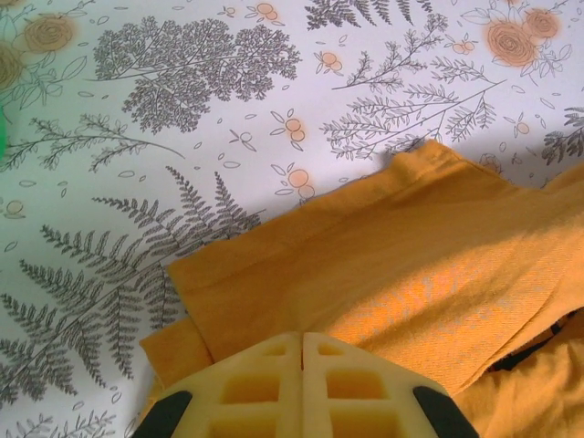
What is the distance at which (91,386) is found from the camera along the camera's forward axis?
170 mm

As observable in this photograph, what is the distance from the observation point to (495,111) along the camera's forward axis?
0.26 metres

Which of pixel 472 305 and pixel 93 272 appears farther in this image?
pixel 93 272

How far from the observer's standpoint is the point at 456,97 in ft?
0.84

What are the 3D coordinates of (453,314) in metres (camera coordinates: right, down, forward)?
(0.064, 0.038, 0.142)

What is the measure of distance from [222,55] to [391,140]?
12.7 cm

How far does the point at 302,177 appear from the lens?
0.717ft

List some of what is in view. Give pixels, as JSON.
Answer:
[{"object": "orange cloth", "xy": [411, 255]}]

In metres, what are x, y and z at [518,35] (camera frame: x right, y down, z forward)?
(0.181, -0.149, 0.284)

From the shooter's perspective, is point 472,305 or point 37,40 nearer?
point 472,305

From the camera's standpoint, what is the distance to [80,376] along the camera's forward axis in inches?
6.70

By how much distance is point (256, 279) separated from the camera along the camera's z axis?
19.4 cm

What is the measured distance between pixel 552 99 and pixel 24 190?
1.184ft

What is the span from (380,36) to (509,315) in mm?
211

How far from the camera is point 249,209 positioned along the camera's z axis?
20.8cm

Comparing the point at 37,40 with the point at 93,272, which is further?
the point at 37,40

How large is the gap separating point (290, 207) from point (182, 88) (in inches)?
4.10

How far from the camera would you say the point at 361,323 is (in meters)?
0.14
